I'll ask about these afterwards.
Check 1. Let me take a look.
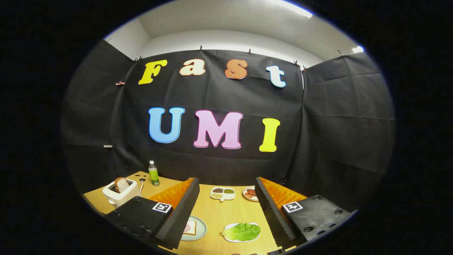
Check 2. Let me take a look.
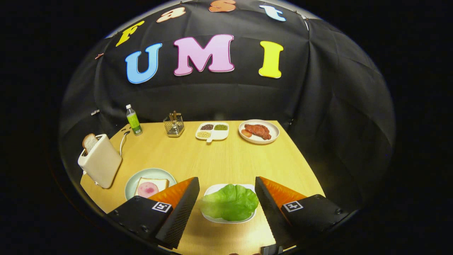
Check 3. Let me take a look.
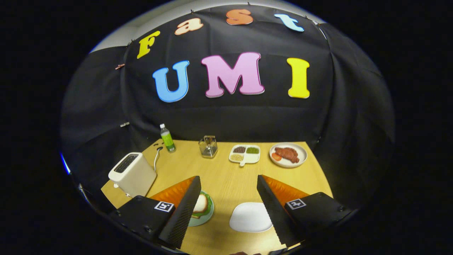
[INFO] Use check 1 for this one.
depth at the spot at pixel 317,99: 84.6 centimetres
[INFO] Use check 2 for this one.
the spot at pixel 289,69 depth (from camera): 57.8 centimetres
